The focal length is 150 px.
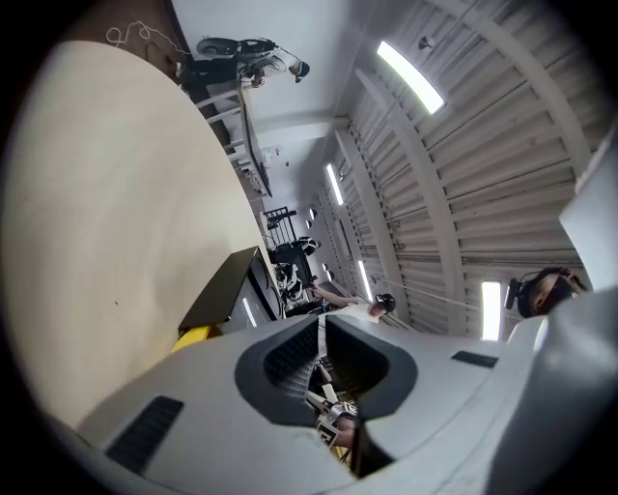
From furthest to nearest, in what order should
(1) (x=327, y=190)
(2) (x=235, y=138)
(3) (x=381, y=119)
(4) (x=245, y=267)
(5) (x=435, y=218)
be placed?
(1) (x=327, y=190)
(2) (x=235, y=138)
(3) (x=381, y=119)
(5) (x=435, y=218)
(4) (x=245, y=267)

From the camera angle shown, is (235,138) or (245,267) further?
(235,138)

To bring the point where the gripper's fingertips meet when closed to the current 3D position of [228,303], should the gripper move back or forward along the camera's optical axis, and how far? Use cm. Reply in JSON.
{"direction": "forward", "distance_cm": 4.6}

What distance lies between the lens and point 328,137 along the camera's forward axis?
3.479 metres

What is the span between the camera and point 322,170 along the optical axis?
458.8cm

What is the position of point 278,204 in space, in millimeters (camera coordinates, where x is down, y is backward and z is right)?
(-1279, -4717, -1402)

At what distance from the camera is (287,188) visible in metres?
4.590

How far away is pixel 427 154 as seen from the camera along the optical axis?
1563 millimetres

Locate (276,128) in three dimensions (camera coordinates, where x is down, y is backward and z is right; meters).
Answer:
(-2.598, -2.730, -0.989)

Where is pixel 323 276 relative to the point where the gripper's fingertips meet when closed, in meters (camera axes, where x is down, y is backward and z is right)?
(1.096, -4.585, 0.091)

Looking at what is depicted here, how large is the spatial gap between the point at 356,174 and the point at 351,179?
760 millimetres

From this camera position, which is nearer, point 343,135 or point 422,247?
point 422,247

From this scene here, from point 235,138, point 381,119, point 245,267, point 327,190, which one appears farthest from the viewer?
point 327,190

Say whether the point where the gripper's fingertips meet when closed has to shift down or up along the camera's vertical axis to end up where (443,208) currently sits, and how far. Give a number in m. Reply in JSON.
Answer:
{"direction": "up", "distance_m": 0.500}

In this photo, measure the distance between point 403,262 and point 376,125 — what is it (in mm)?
2922

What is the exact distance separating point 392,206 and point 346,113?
8.449 ft

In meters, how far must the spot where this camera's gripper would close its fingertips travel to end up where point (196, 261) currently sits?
0.235

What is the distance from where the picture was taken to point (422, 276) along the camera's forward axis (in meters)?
2.469

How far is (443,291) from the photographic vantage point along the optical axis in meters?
2.009

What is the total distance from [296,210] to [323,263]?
2.025 m

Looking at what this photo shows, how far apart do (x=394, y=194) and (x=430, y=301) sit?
2240 millimetres

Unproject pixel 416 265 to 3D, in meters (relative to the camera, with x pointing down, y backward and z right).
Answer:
(0.464, -2.564, 1.920)

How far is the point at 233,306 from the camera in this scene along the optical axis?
15.2 cm

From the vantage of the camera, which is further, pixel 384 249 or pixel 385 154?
pixel 384 249

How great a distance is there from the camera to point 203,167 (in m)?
0.279

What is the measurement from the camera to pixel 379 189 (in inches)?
116.52

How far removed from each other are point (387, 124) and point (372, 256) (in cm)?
333.9
